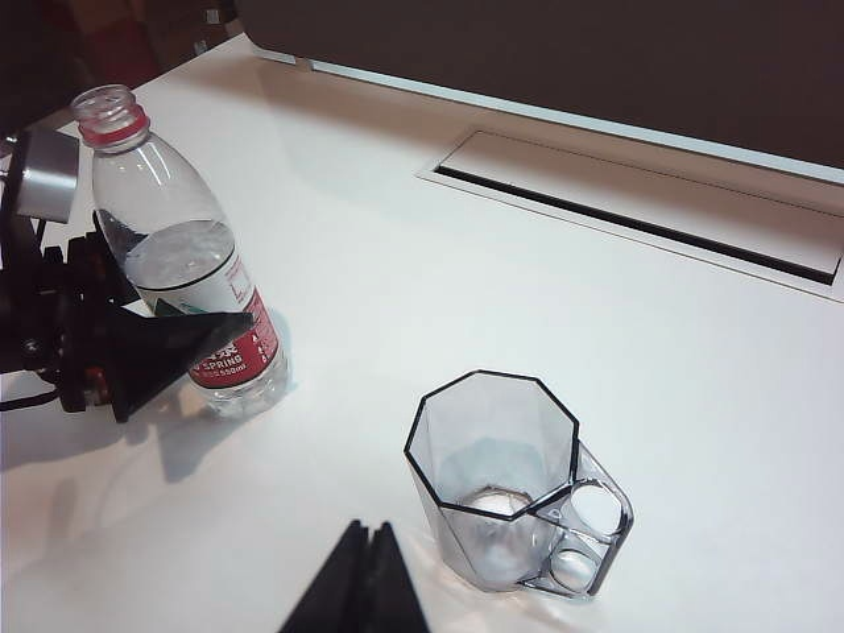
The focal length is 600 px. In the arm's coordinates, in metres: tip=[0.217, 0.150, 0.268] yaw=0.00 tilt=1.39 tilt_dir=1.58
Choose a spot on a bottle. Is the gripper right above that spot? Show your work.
Bottle: at (160, 214)
Spot straight below the gripper: below the image
Gap right in the image: about -0.148 m
Gap up in the image: about 0.231 m
Image right, in the arm's axes = (cos(yaw), sin(yaw)) = (cos(0.00), sin(0.00)) = (1.000, 0.000)
Image up, in the arm's axes = (-sin(yaw), cos(yaw)) = (0.000, 1.000)
Move = gap right * image right + gap up * image up = -0.148 * (1.000, 0.000) + 0.231 * (0.000, 1.000) = (-0.148, 0.231) m
New position = tip + move = (0.217, 0.150) + (-0.148, 0.231) = (0.069, 0.381) m
Distance to move = sqrt((-0.148)^2 + 0.231^2) = 0.274 m
Lined up (within 0.02 m)? 0.274 >= 0.02, so no
